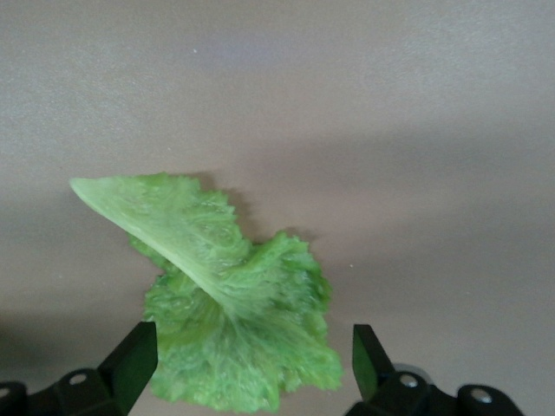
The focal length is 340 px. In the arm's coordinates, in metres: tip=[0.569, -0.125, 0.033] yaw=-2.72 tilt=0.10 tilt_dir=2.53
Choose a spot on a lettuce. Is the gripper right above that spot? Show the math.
Lettuce: at (236, 305)
Where the gripper would land: (257, 310)
Gap right in the image ~ -0.012 m
Gap up in the image ~ 0.004 m
Image right, in the arm's axes = (cos(yaw), sin(yaw)) = (cos(-2.72), sin(-2.72)) = (-0.912, -0.409)
Image up, in the arm's axes = (-sin(yaw), cos(yaw)) = (0.409, -0.912)
Move = gap right * image right + gap up * image up = -0.012 * (-0.912, -0.409) + 0.004 * (0.409, -0.912) = (0.013, 0.001) m
Target = tip + move = (0.569, -0.125) + (0.013, 0.001) = (0.582, -0.124) m
Distance to move = sqrt(0.013**2 + 0.001**2) = 0.013 m
Lined up (within 0.02 m)? 0.013 < 0.02, so yes
